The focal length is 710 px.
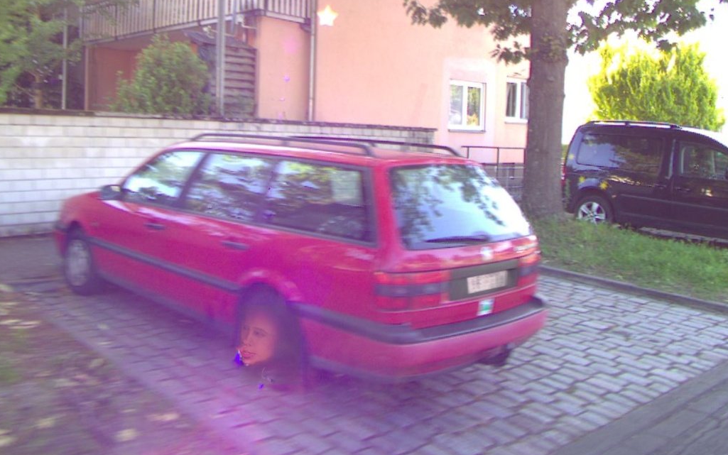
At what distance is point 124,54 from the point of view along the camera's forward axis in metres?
19.9

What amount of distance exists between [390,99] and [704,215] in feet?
25.1

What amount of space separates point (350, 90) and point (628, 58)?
11.1 m

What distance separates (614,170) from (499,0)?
3662 millimetres

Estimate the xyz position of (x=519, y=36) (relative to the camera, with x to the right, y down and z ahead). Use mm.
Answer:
(2481, -2966, 11551)

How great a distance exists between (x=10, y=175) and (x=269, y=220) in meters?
4.81

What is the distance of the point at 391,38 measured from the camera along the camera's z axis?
16.7 meters

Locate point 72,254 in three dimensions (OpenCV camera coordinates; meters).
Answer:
(-2.61, 0.24, 6.09)

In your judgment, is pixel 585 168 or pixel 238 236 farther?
pixel 585 168

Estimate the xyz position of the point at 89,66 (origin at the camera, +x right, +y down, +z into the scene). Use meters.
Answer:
(-7.81, -4.37, 19.00)

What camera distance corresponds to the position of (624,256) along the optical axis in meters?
8.86

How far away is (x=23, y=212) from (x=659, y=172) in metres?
9.34

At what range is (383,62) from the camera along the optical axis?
1661 cm

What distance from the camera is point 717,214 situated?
11.2m

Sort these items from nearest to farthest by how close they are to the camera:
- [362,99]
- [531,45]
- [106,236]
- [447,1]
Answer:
[106,236] → [531,45] → [447,1] → [362,99]

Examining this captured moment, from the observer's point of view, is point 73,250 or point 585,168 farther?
point 585,168

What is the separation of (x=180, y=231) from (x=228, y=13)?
1081cm

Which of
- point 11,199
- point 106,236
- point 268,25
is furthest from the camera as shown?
point 268,25

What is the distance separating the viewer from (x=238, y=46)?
13.8 meters

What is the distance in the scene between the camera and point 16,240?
7586 mm

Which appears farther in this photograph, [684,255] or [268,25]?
[268,25]

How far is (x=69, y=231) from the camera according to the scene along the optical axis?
20.4 feet

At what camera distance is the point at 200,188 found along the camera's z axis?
476cm
